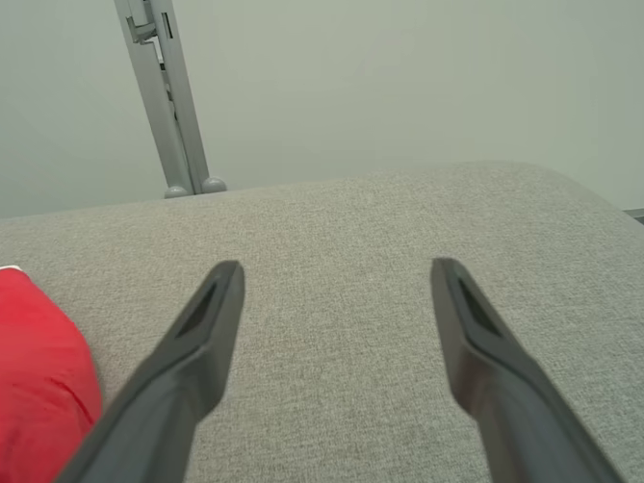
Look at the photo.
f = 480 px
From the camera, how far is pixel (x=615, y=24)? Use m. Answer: Roughly 0.698 m.
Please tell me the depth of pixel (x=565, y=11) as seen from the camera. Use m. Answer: Roughly 0.682 m.
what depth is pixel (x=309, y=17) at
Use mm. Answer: Roughly 660 mm.
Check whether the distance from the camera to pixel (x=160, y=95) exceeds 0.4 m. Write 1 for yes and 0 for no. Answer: 1
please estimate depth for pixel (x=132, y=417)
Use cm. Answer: Roughly 6.7 cm.
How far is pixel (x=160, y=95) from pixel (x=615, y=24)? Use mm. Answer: Roughly 687 mm.
